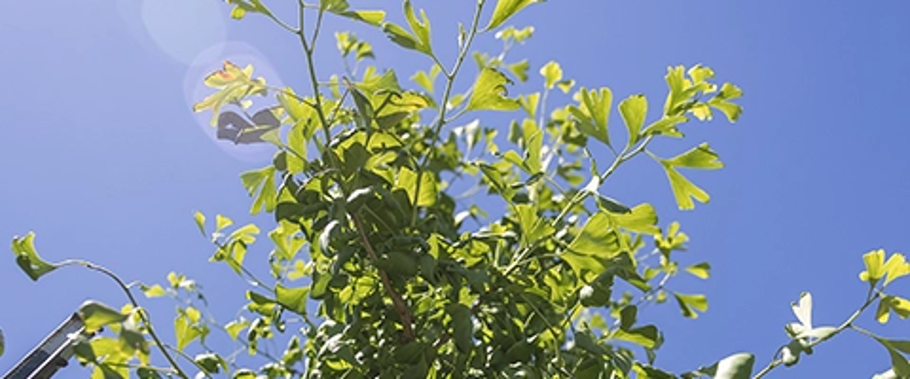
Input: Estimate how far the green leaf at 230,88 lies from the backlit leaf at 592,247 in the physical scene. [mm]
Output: Around 364 mm
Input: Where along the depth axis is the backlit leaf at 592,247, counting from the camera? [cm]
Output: Around 118.6 cm
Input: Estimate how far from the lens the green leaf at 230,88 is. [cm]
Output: Around 116.3 cm
